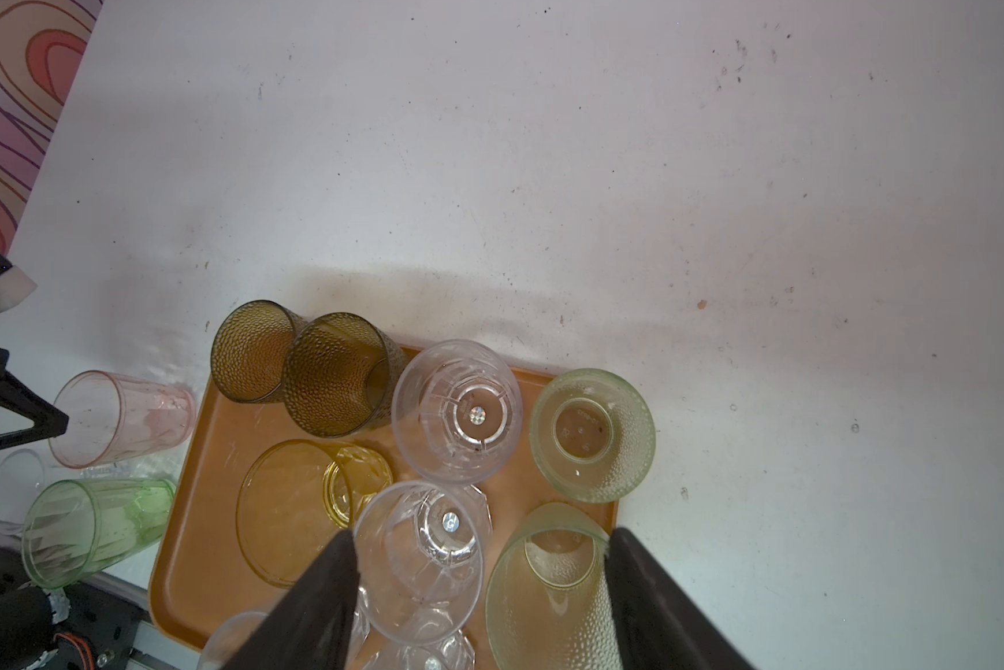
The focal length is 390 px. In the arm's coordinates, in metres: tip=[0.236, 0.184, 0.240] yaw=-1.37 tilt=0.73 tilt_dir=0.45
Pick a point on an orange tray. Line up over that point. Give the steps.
Orange tray: pixel (203, 587)
Spot straight below the gripper: (532, 467)
Error right in the image ≈ -0.297 m
Error up in the image ≈ -0.099 m
Image right, in the arm's axes = (cos(yaw), sin(yaw)) = (cos(-1.37), sin(-1.37)) = (0.199, -0.980)
Image up, in the arm's axes = (-sin(yaw), cos(yaw)) = (0.980, 0.199)
Move = error right · image right + error up · image up = -0.297 · (0.199, -0.980) + (-0.099) · (0.980, 0.199) = (-0.156, 0.271) m
New position = tip + move = (0.236, 0.184) + (-0.156, 0.271) = (0.080, 0.455) m
Length of the move = √((-0.156)² + 0.271²) = 0.313 m
Lined up to begin with (within 0.02 m)? 0.313 ≥ 0.02, so no
